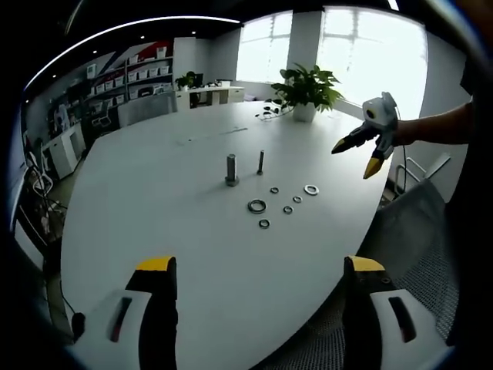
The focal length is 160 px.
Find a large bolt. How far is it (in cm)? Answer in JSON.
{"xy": [232, 179], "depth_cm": 34.0}
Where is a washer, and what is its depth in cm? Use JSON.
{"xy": [252, 202], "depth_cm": 31.0}
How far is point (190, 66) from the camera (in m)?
3.553
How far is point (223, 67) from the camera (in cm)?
350.1
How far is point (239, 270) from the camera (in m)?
0.202
